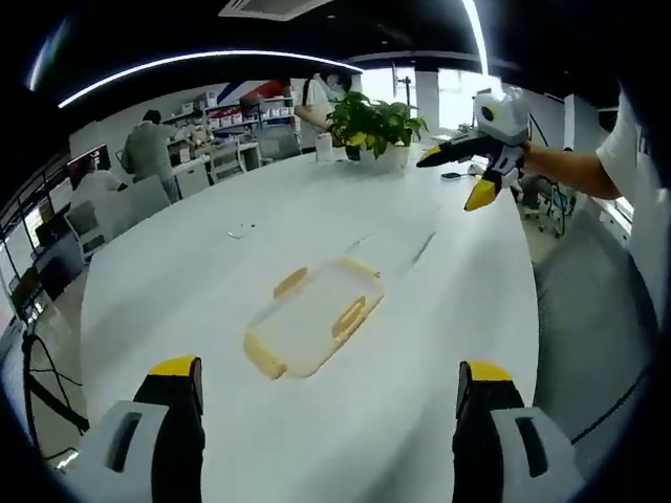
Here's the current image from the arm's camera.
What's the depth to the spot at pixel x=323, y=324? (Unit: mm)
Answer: 262 mm.
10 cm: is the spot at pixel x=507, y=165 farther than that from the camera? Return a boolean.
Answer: True
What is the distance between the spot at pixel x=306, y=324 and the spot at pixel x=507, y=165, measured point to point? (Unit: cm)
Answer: 33.0 cm.
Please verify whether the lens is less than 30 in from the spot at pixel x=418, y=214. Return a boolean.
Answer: True
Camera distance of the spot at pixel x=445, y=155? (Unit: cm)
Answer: 27.7 cm.
